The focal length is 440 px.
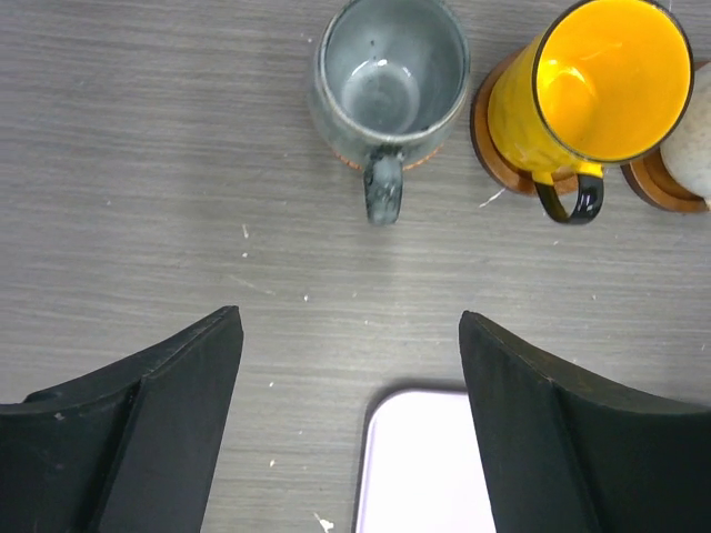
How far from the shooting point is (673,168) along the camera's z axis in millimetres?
293

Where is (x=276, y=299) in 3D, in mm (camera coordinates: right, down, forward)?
(-60, 23, 328)

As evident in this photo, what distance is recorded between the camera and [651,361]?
348 millimetres

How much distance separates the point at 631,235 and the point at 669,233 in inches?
1.21

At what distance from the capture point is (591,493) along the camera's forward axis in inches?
2.68

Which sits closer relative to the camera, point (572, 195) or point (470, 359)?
point (470, 359)

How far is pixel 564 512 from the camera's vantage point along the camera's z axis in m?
0.08

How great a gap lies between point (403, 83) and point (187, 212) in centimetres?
18.1

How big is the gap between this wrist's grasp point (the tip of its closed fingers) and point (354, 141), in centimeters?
12.1

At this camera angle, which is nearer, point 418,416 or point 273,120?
point 273,120

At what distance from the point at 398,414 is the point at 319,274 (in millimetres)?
126

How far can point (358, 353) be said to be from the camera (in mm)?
336

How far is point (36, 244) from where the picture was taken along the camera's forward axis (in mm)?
314

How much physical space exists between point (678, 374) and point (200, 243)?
0.39m

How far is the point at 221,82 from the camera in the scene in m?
0.31

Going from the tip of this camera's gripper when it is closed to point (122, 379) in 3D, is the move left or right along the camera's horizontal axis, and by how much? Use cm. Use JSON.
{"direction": "left", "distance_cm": 4.3}

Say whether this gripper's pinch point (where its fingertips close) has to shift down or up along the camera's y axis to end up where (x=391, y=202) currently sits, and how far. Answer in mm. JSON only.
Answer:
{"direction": "up", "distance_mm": 54}

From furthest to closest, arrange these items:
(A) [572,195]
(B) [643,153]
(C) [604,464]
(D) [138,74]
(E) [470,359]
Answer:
1. (A) [572,195]
2. (D) [138,74]
3. (B) [643,153]
4. (E) [470,359]
5. (C) [604,464]

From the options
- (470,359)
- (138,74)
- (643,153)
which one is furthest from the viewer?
(138,74)

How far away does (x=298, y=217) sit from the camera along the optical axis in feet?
1.05

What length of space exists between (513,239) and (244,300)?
0.685ft

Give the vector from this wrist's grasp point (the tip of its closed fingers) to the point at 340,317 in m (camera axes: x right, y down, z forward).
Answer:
(-0.009, 0.020, 0.182)

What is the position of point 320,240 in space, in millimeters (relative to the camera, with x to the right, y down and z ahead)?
(-26, -21, 324)

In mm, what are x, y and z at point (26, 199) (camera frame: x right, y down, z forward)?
(-238, -50, 310)

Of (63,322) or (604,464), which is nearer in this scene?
(604,464)

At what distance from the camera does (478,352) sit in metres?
0.13

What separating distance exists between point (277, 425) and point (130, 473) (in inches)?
10.96
